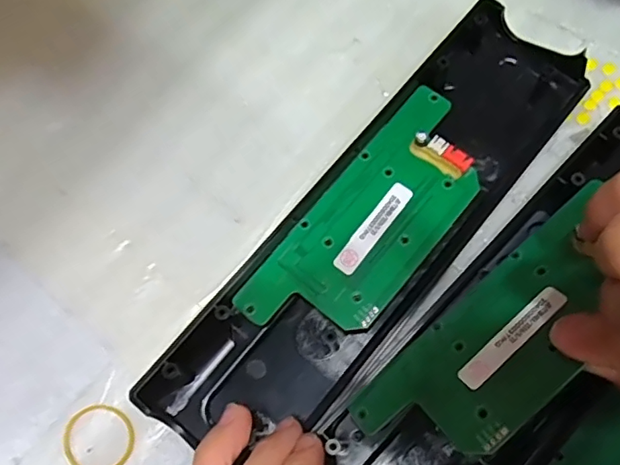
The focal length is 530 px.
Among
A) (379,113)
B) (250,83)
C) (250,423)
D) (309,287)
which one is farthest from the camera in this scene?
(250,83)

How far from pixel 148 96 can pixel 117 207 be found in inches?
2.48

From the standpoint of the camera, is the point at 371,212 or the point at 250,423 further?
the point at 371,212

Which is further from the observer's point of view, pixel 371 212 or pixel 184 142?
pixel 184 142

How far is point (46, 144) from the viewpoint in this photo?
0.290 metres

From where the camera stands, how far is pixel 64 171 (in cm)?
28.4

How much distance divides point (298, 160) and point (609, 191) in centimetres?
14.8

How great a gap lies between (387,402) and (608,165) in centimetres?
15.5

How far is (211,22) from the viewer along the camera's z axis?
0.302 m

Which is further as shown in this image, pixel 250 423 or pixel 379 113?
pixel 379 113

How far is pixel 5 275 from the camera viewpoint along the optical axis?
26.4 centimetres

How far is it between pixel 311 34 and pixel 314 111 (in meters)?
0.046

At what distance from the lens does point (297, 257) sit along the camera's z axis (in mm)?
240

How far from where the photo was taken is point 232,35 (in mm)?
298

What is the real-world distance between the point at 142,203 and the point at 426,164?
14.0 cm

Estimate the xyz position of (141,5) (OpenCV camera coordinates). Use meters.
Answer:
(-0.090, -0.123, 0.311)

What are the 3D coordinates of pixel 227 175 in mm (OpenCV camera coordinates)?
(-40, -28, 271)

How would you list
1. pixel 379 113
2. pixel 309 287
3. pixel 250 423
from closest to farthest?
pixel 250 423 → pixel 309 287 → pixel 379 113

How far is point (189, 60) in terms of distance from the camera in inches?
11.69

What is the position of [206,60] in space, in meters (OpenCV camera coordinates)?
(-0.053, -0.090, 0.295)

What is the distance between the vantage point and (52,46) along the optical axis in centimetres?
30.9

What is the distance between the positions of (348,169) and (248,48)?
9.4cm

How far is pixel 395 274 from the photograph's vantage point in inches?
9.15
